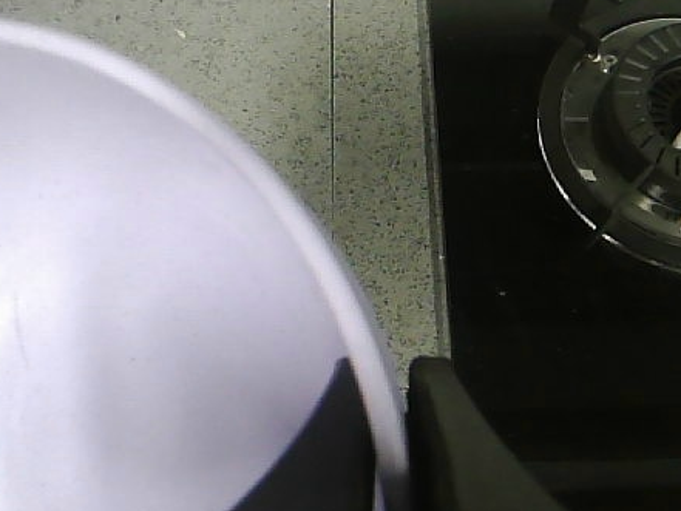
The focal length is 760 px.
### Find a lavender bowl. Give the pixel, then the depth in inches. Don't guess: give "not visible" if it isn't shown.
104,338, 6.2 inches

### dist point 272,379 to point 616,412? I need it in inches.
10.7 inches

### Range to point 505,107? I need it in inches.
17.0 inches

